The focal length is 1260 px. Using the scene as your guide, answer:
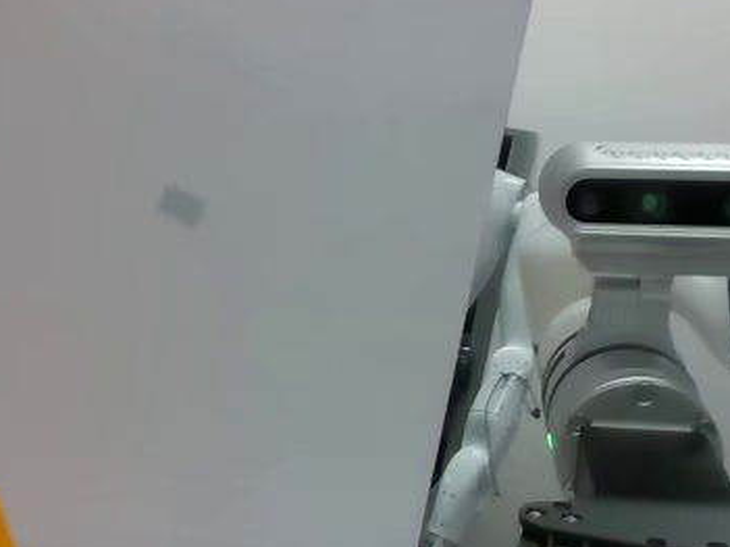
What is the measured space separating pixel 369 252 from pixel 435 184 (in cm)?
6.2

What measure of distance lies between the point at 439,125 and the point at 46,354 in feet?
1.01

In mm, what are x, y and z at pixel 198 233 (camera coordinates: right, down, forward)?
(-112, -27, 851)

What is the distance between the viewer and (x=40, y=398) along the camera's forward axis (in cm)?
86.0

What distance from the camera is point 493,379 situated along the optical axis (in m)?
2.32

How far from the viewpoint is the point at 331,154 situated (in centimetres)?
84.4

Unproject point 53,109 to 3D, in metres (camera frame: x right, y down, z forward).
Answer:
(-0.209, -0.110, 0.852)

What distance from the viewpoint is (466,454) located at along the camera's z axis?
7.549ft

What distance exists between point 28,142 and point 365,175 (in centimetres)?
22.8

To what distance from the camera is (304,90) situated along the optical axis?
2.767 ft

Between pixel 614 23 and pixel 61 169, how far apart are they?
6.491 ft

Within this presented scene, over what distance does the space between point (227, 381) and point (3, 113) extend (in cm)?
23.5

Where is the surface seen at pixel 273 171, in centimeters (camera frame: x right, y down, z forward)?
(-6.1, -6.8, 84.7)

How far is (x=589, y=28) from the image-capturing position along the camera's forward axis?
2655 mm

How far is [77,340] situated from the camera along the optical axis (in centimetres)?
85.8

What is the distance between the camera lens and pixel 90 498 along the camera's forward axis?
0.86 meters

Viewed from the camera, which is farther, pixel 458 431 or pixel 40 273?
pixel 458 431

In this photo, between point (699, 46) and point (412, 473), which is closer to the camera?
point (412, 473)

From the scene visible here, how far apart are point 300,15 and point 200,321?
0.695 feet

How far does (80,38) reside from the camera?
0.85 meters

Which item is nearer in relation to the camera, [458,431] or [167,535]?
[167,535]
